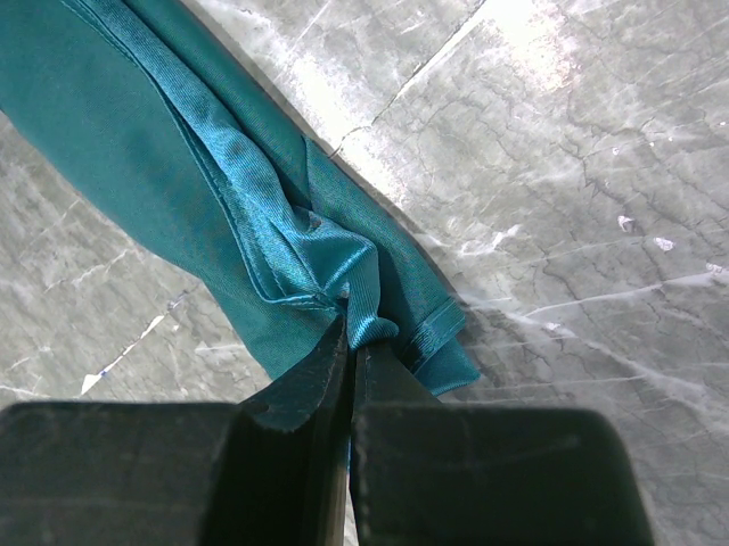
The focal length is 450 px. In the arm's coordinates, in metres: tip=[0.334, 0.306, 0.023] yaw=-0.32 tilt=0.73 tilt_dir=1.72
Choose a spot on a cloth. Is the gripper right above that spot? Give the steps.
Cloth: pixel (120, 88)
Spot straight below the gripper: (368, 316)
Gap right in the picture ≈ -0.094 m
Gap up in the picture ≈ 0.080 m
Picture right, in the arm's axes = (cos(yaw), sin(yaw)) = (cos(-0.32), sin(-0.32)) = (0.949, -0.315)
Picture up, in the arm's axes = (-sin(yaw), cos(yaw)) = (0.315, 0.949)
Move = gap right × picture right + gap up × picture up = -0.094 × (0.949, -0.315) + 0.080 × (0.315, 0.949) = (-0.064, 0.106) m
New position = tip + move = (0.334, 0.306) + (-0.064, 0.106) = (0.270, 0.412) m
Length of the move = √((-0.064)² + 0.106²) = 0.124 m
Lined up (within 0.02 m)? 0.124 ≥ 0.02, so no
